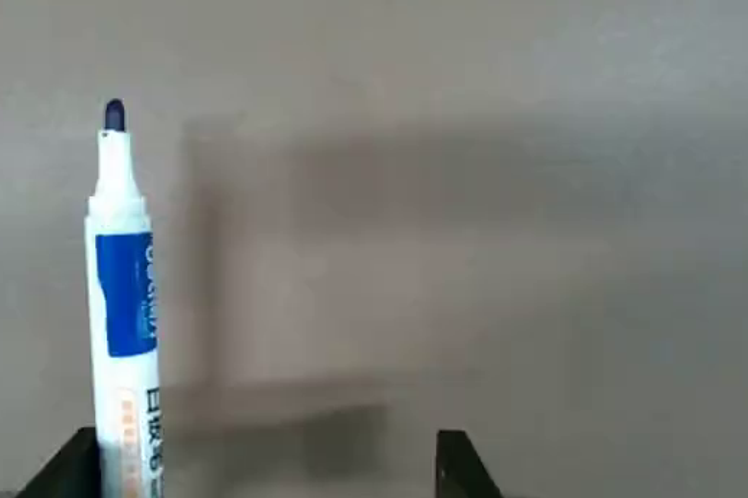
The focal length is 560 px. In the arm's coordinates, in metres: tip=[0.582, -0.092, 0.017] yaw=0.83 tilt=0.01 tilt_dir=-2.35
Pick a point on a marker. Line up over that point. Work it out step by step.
Marker: pixel (119, 227)
Where the gripper would land: (280, 413)
Offset right in the image ≈ -0.030 m
Offset up in the image ≈ 0.062 m
Image right, in the arm's axes = (cos(yaw), sin(yaw)) = (cos(0.83), sin(0.83)) = (0.675, 0.738)
Image up, in the arm's axes = (-sin(yaw), cos(yaw)) = (-0.738, 0.675)
Move = offset right × image right + offset up × image up = -0.030 × (0.675, 0.738) + 0.062 × (-0.738, 0.675) = (-0.066, 0.020) m
Goal = tip + move = (0.582, -0.092) + (-0.066, 0.020) = (0.516, -0.072) m
Length of the move = √((-0.066)² + 0.020²) = 0.069 m
Already lined up (within 0.02 m)? 0.069 ≥ 0.02, so no
